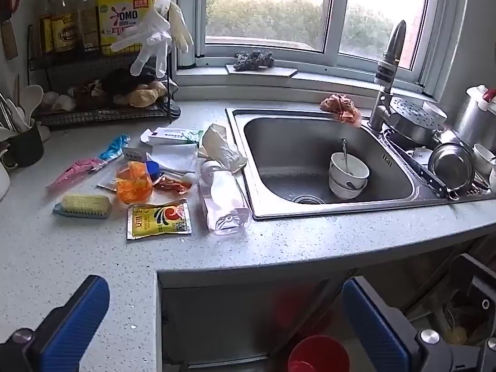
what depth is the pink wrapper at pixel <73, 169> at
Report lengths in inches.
Looks like 18.4 in.
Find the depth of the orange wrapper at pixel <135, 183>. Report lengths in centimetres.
The depth is 41.4 cm.
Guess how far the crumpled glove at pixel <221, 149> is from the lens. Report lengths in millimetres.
Close to 498 mm.
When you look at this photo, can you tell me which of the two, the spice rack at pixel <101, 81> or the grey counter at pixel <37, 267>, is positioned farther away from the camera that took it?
It would be the spice rack.
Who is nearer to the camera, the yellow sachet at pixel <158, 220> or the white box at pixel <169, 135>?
The yellow sachet is the nearer one.
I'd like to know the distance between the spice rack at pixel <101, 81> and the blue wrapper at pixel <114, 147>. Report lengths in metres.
Somewhere around 0.223 m.
